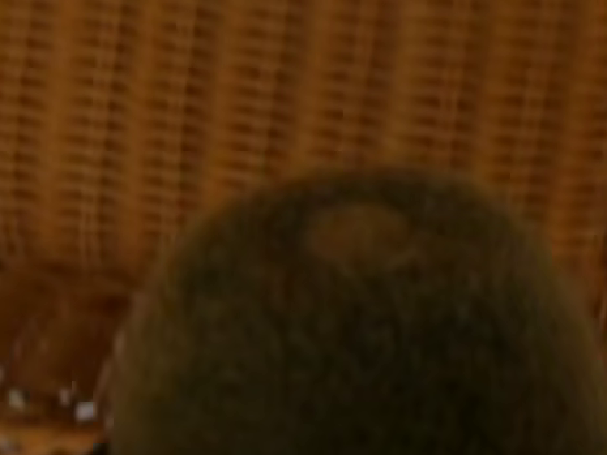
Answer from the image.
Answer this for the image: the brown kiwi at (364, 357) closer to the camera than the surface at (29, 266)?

Yes

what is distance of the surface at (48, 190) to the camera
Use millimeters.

Around 253 mm.

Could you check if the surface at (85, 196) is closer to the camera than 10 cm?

No

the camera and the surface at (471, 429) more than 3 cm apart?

Yes

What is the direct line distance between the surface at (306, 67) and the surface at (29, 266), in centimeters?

approx 10.8 cm

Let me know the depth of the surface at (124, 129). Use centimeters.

Estimated at 24.8 cm.

